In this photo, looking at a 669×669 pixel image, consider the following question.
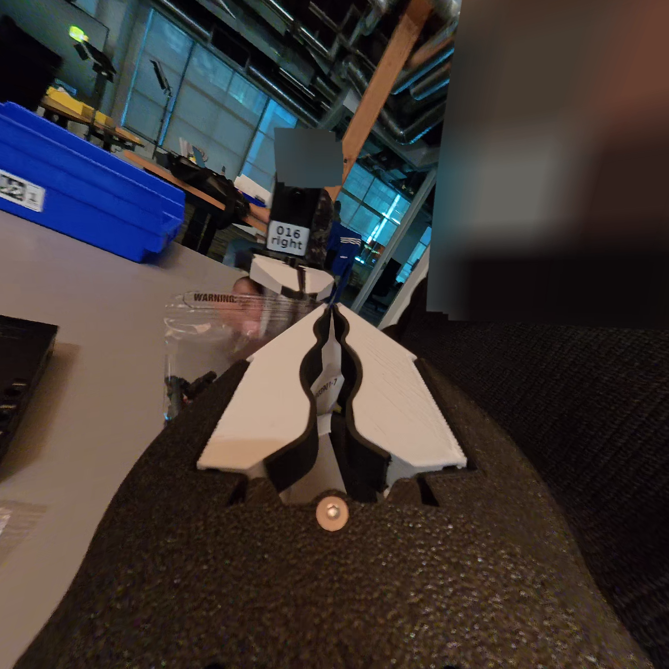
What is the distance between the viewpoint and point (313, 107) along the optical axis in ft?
15.921

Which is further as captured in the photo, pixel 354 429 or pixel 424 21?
pixel 424 21

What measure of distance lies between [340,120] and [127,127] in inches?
148.57

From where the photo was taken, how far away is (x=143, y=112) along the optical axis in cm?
494.1

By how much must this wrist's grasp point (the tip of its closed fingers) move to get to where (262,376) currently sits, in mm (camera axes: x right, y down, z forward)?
(-23, 28, -64)

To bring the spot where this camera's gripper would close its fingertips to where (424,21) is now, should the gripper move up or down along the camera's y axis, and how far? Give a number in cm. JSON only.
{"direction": "up", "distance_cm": 255.1}

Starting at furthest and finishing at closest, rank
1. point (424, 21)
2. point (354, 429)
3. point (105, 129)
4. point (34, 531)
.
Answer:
1. point (105, 129)
2. point (424, 21)
3. point (34, 531)
4. point (354, 429)

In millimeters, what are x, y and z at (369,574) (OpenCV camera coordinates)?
(5, 38, 44)

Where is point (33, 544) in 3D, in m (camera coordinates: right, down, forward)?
(-0.121, 0.085, 0.113)

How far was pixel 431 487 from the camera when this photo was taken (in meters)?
0.060

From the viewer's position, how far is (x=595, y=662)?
1.46 inches

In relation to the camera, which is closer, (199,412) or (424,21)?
(199,412)

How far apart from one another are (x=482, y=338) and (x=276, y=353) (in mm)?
227

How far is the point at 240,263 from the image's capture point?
21.9cm

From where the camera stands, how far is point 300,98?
479.0 centimetres

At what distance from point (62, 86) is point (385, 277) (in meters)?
5.061

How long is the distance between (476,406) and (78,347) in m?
0.271

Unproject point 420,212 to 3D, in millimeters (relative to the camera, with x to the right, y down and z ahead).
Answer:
(1496, -2119, 4870)

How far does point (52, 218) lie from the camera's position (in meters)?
0.351

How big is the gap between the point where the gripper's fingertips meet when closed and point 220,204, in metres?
1.606

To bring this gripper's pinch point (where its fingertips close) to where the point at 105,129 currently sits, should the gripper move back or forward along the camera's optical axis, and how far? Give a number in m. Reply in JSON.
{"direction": "forward", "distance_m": 2.935}

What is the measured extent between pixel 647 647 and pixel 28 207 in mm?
622

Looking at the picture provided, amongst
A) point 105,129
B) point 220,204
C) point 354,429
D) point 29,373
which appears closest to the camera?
point 354,429

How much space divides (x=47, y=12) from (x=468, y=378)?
20.954 feet

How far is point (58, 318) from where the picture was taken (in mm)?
230

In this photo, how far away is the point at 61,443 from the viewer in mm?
150

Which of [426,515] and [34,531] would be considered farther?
[34,531]
